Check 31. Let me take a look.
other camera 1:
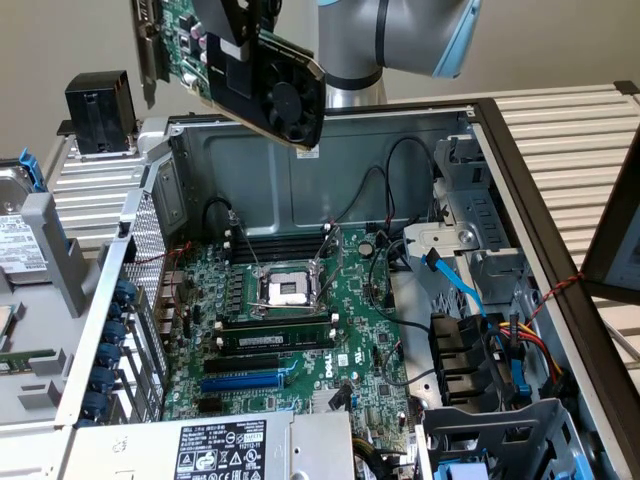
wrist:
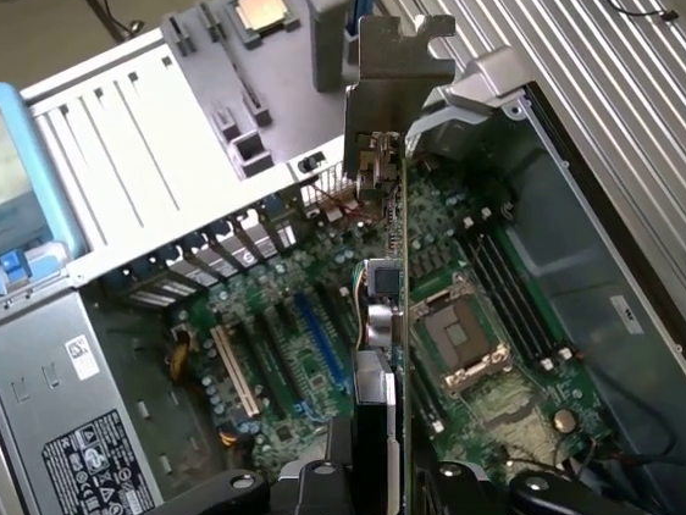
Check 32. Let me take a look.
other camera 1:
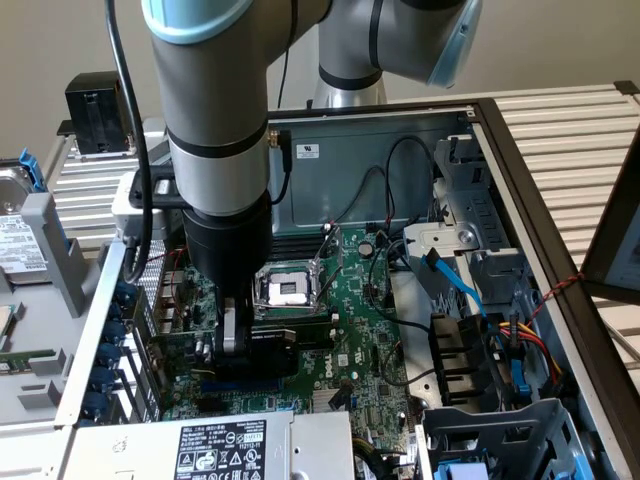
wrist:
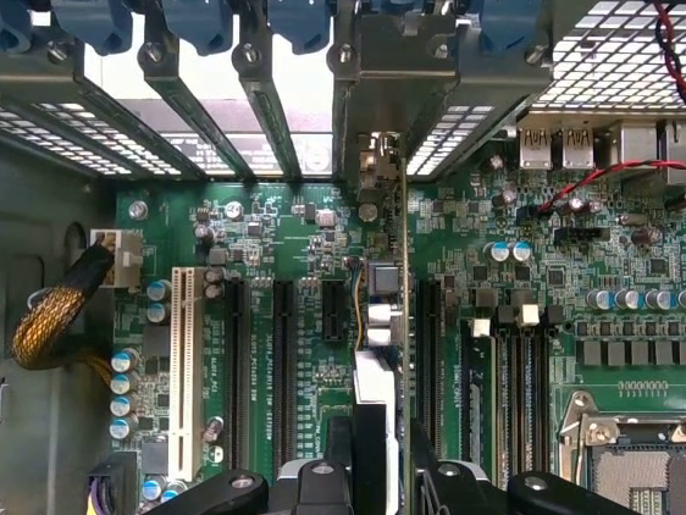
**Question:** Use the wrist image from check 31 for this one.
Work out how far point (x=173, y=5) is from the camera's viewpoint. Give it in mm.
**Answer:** About 1515 mm

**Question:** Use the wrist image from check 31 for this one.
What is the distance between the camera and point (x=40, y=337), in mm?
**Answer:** About 298 mm

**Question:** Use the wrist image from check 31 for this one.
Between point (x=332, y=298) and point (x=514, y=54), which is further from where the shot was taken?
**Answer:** Point (x=332, y=298)

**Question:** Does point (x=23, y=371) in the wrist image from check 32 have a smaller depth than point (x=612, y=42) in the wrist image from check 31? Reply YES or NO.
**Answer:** YES

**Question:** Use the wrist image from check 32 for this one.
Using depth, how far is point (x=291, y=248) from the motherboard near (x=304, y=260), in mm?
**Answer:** About 8 mm

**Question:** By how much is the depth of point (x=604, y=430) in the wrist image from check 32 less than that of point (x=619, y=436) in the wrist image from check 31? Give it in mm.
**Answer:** 229 mm

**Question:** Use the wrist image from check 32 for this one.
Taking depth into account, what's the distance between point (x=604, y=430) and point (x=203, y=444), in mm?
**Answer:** About 172 mm

